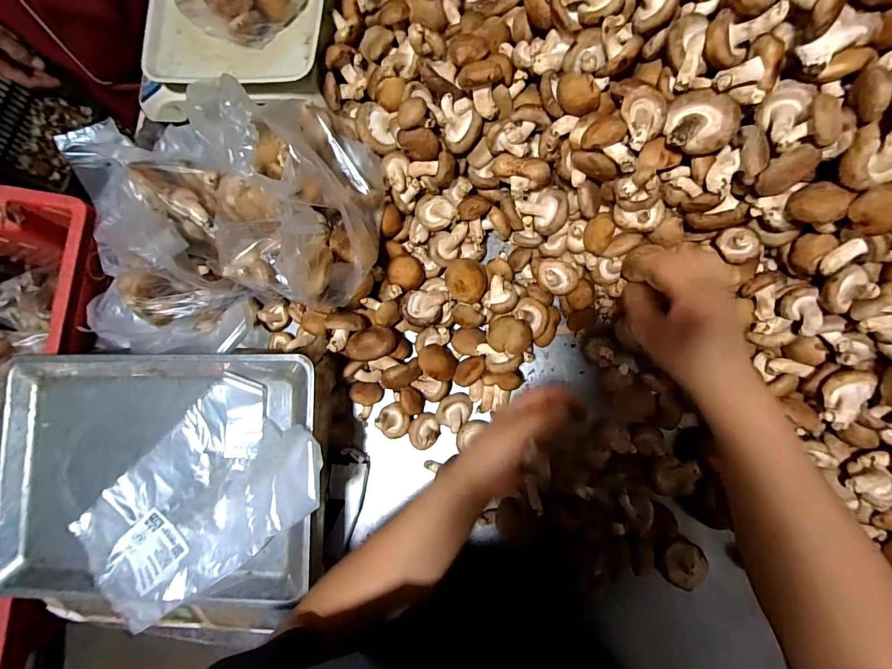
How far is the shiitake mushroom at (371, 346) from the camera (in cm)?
48.8
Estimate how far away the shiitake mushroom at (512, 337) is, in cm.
47.0
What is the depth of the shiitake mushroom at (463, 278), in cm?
47.6
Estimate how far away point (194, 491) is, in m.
0.40
